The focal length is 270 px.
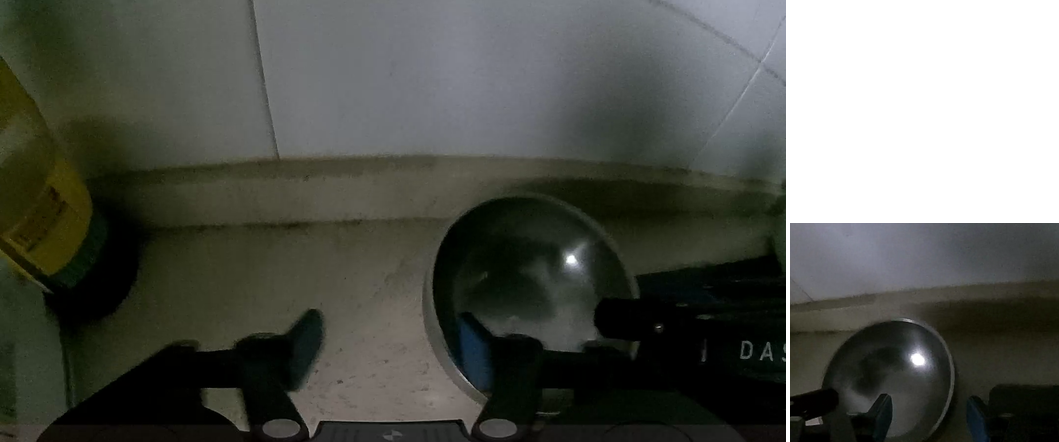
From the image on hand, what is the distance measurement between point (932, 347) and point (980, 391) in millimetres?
68

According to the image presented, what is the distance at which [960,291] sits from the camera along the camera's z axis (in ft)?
0.723

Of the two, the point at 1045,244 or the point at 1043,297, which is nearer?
the point at 1045,244

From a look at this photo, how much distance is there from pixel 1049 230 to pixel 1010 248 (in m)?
0.031

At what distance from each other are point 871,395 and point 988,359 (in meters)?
0.102

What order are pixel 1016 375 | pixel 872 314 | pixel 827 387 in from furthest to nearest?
pixel 872 314, pixel 1016 375, pixel 827 387

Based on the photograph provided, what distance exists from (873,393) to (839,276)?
116 mm

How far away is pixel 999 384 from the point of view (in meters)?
0.212

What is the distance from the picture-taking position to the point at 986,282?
0.211m

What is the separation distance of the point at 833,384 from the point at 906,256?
111 millimetres

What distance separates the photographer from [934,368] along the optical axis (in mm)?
178

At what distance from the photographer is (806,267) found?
238 millimetres

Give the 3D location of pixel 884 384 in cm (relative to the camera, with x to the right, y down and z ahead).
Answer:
(-2.9, 3.7, 19.3)

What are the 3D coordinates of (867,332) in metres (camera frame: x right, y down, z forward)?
(-0.040, 0.000, 0.190)

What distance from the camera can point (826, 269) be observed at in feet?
0.775

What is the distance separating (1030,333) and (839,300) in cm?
19.0

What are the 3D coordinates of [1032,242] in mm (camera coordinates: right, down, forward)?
(72, -61, 164)

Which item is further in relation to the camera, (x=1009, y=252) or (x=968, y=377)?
(x=968, y=377)

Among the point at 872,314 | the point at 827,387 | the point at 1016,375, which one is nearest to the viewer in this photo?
the point at 827,387

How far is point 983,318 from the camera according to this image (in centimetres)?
23.0

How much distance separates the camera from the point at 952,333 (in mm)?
254

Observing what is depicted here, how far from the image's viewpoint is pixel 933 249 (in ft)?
0.629
